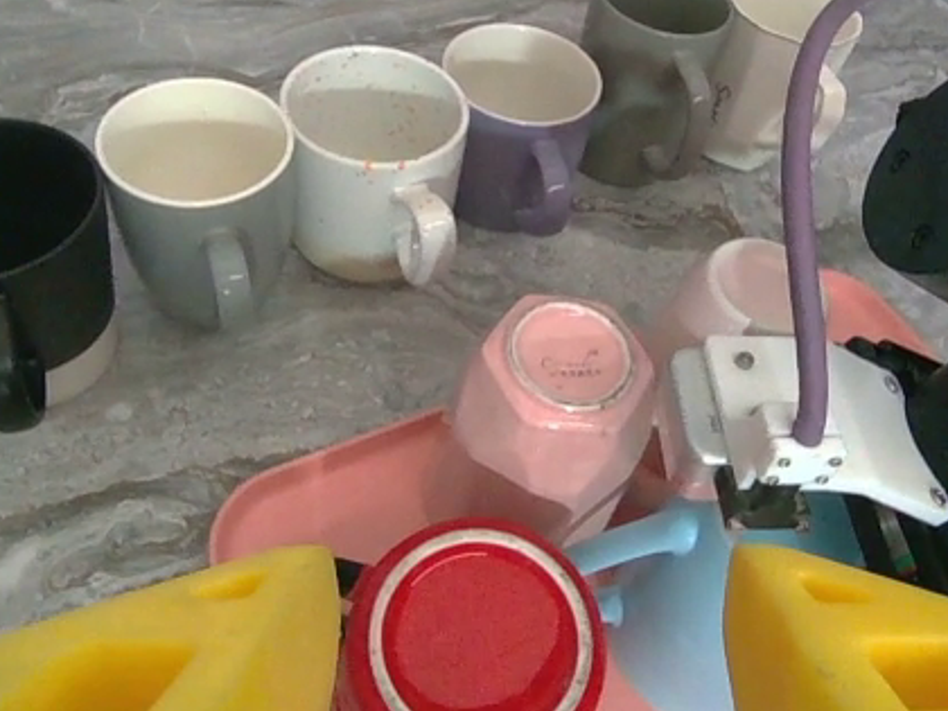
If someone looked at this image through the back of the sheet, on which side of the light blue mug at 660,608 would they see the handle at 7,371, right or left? right
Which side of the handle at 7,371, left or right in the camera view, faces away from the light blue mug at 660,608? left
